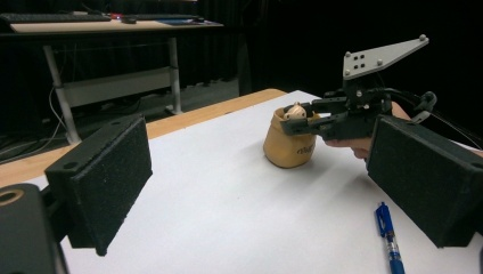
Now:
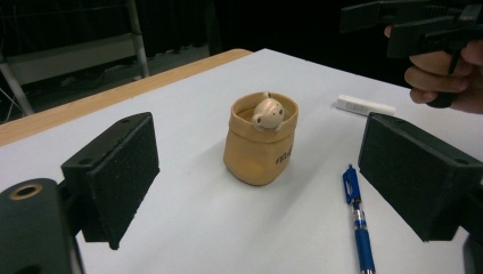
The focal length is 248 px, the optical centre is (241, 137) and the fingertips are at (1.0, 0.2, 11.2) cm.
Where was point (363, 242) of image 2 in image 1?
[398, 272]
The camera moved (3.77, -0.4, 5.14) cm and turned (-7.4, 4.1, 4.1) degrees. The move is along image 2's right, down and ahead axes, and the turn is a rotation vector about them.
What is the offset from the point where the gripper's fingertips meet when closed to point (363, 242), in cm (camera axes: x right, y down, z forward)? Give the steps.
In image 1: (398, 272)
Lens distortion: small
With the camera's turn undone = (398, 272) rotated by (7.4, -4.1, -4.1) degrees = (374, 219)
Shift in y = 219 - 242 = -23 px
Pixels from centre = 219 - 137 = 82 px
Depth = (focal length · move down - pixels from centre · move ahead) / shift = (248 · (-0.4) - 82 · 5.14) / (-23) = (-99.2 - 421.48) / (-23) = -520.68 / (-23) = 22.6 cm
Right of the camera ≈ 11.3 cm
Down from the camera ≈ 9.7 cm
Offset = (right, down, depth) - fingertips = (11.3, 9.7, 22.6) - (1.0, 0.2, 11.2) = (10.3, 9.5, 11.4) cm
Would closing now pinch that exact spot? no
